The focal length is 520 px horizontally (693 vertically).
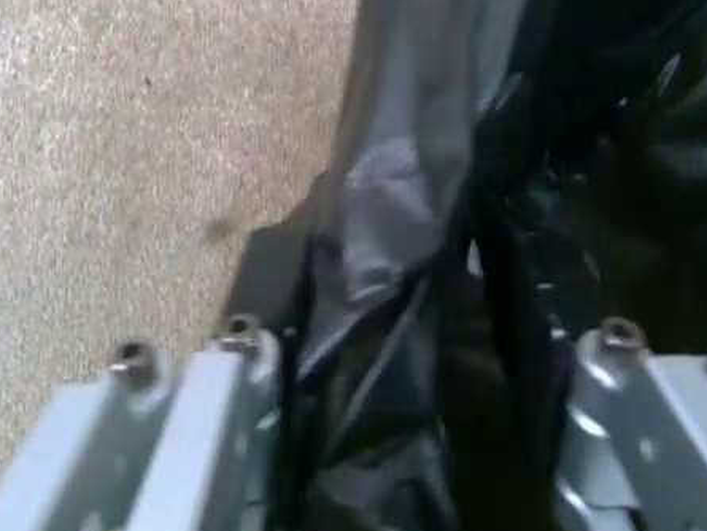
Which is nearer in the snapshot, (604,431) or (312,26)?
(604,431)

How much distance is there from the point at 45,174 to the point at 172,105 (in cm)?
8.6

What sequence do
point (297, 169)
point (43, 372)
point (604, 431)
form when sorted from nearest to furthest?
point (604, 431) → point (43, 372) → point (297, 169)

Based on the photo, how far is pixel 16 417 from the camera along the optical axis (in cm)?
31.0

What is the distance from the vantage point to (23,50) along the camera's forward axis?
33.6 cm

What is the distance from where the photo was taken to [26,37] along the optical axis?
33.7cm

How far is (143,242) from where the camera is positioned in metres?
0.343

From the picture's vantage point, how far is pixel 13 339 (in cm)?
31.4

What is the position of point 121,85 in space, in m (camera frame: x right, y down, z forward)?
(-0.159, -0.093, 0.351)

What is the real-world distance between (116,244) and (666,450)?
1.083ft

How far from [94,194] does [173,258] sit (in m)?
0.059

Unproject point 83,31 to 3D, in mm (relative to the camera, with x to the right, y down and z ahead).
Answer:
(-185, -121, 348)

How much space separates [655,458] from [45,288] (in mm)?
340

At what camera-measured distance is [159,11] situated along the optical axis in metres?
0.365

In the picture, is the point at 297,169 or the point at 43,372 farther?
the point at 297,169

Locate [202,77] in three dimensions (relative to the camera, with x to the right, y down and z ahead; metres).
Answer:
(-0.109, -0.102, 0.368)

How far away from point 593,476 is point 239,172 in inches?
12.18

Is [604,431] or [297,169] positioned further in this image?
[297,169]

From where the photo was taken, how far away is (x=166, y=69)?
361mm

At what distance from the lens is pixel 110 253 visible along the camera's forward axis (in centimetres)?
33.6

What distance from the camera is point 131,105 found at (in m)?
0.351

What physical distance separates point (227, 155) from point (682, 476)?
1.088ft

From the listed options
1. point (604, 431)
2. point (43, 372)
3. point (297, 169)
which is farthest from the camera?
point (297, 169)
